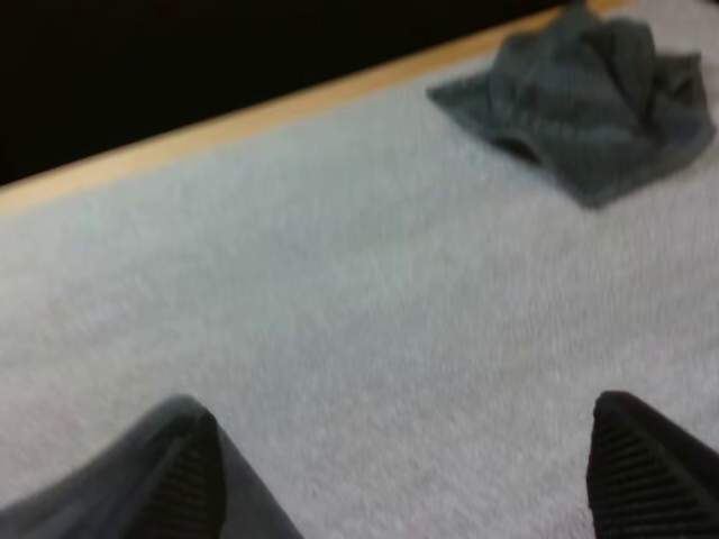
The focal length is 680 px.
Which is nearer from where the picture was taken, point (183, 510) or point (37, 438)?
point (183, 510)

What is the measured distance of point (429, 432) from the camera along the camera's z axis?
0.406m

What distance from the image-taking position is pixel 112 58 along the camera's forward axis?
0.907m

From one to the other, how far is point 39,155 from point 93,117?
8.6 cm

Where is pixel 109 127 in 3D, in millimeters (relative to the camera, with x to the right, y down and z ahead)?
(-362, -211, 940)

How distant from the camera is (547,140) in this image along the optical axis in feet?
1.900

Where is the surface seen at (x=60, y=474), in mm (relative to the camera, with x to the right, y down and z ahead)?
(-190, 116, 416)

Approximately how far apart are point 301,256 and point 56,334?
0.623ft

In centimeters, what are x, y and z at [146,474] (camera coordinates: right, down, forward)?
(-2.6, 2.2, 8.0)

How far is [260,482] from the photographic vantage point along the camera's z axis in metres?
0.394

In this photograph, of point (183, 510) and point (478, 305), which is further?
point (478, 305)

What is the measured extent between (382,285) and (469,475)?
170mm

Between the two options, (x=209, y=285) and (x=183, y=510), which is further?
(x=209, y=285)

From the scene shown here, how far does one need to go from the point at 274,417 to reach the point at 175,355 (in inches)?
3.83

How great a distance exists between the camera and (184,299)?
52.4 cm

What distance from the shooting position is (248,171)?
648 millimetres

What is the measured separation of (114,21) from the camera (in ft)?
2.935

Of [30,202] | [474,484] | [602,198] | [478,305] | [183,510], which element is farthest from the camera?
[30,202]

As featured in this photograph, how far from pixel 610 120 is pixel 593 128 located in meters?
0.017

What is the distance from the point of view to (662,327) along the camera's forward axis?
44.4 cm

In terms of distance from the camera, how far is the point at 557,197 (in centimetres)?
55.9

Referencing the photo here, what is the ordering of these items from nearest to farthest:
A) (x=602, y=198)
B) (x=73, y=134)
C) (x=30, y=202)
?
(x=602, y=198) < (x=30, y=202) < (x=73, y=134)

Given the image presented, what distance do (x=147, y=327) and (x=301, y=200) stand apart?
176 mm
